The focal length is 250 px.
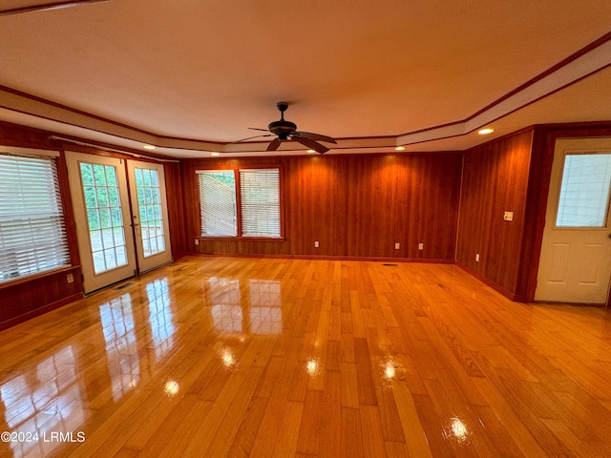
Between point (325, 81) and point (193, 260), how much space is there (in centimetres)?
471

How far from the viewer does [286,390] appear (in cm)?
182

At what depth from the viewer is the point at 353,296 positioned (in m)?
3.48

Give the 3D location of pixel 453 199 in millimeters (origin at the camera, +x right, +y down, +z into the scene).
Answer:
(2868, -563, 4793)

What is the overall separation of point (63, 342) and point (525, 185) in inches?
214

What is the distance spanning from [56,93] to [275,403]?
10.8ft

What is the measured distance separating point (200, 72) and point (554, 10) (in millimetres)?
2228

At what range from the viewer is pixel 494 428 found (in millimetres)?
1510

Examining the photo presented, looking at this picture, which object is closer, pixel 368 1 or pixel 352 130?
pixel 368 1

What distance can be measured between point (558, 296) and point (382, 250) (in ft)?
8.52

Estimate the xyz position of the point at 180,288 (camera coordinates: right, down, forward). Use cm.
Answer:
(-192, 92, 382)

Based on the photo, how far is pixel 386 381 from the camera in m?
1.91

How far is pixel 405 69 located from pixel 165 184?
196 inches

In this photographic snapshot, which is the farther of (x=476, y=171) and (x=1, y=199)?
(x=476, y=171)

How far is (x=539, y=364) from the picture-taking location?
81.9 inches

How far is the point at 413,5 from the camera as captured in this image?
128 centimetres

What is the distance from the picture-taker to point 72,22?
4.49 feet

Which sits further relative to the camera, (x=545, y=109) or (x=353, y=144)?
(x=353, y=144)

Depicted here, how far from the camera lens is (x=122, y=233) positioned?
420cm

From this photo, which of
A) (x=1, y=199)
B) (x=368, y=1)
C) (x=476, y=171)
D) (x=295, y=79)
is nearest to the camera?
(x=368, y=1)

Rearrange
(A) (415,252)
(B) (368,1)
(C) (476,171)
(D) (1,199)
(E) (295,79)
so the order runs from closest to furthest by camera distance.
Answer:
1. (B) (368,1)
2. (E) (295,79)
3. (D) (1,199)
4. (C) (476,171)
5. (A) (415,252)

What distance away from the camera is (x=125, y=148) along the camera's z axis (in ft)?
13.5

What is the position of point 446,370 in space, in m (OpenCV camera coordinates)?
(1.14, 1.15, 2.01)
